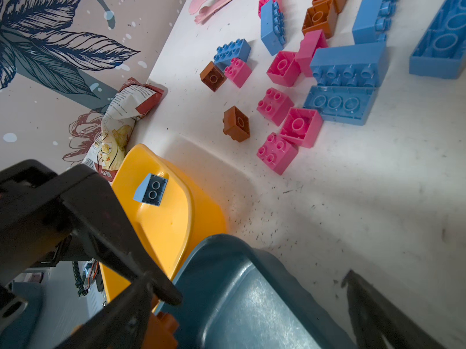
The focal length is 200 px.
Operator: Seen from the camera, would moving rightward make the gripper's sideways miss of the brown-orange lego @ (x=160, y=331) worse?
Robot: yes
Operator: Is nudging the brown-orange lego @ (x=160, y=331) to the left in the camera frame the way to close the gap between it and the gripper?
Robot: no
Operator: Which way should the camera pan to bring the blue wedge @ (x=151, y=190) to the centre of the view, right or left?
Robot: left
Operator: Trimming the picture strip by strip from its top, does the blue wedge @ (x=151, y=190) survive longer than the brown-orange lego @ (x=160, y=331)?
Robot: no
Operator: Which way does the blue wedge @ (x=151, y=190) travel if it's shoved inward, toward the photo's middle, right or left?
Robot: right
Operator: If a torch held at the camera lights two identical objects, which ends up lit more strongly, the blue wedge @ (x=151, y=190) or the brown-orange lego @ (x=160, y=331)?
Robot: the brown-orange lego
